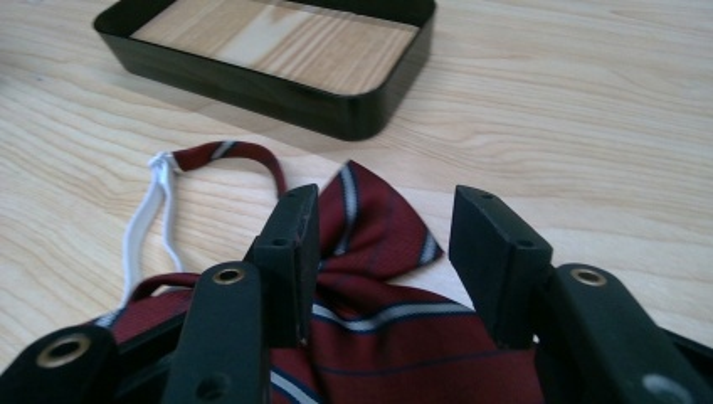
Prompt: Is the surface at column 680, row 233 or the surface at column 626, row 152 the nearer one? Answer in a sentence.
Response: That would be the surface at column 680, row 233.

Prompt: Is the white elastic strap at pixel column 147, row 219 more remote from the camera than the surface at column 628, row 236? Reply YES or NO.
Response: YES

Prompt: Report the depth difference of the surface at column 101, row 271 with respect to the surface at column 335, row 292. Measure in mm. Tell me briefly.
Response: Roughly 25 millimeters farther from the camera.

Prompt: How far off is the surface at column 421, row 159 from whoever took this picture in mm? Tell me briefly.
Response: Estimated at 181 millimeters.

